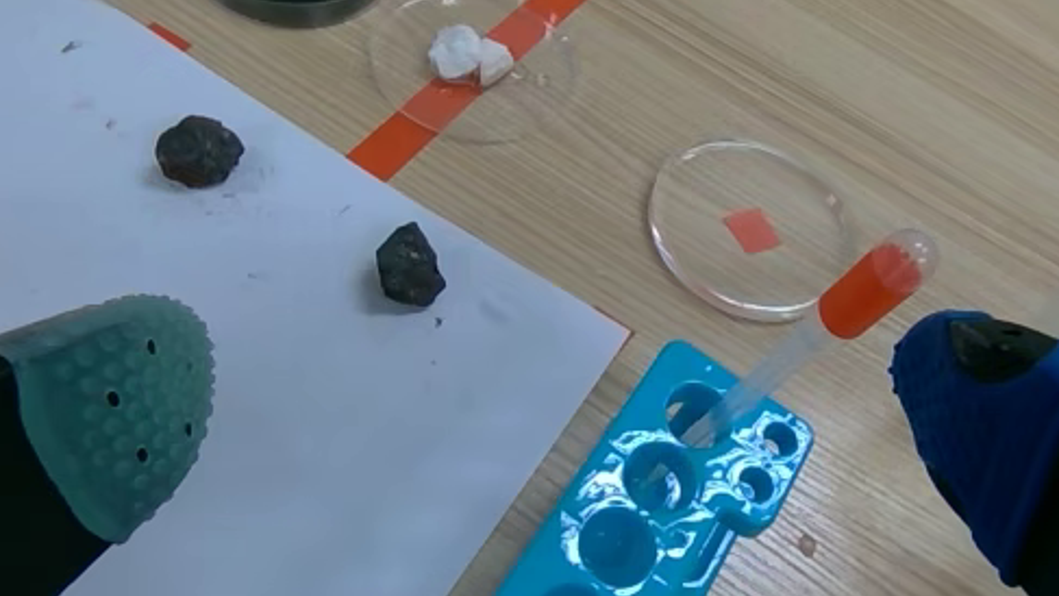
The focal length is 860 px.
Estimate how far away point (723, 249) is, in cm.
36.2
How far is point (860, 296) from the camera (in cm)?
17.5
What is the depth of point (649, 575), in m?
0.213
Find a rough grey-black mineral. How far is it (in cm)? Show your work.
Pixel: (198, 153)
Edge pixels: (175, 180), (218, 123)
Apparent size = √((218 - 175)² + (180 - 123)²) = 71 px
Real size ≈ 2.6 cm
Depth = focal length × real size / apparent size = 860 × 2.6 / 71 = 31.5 cm
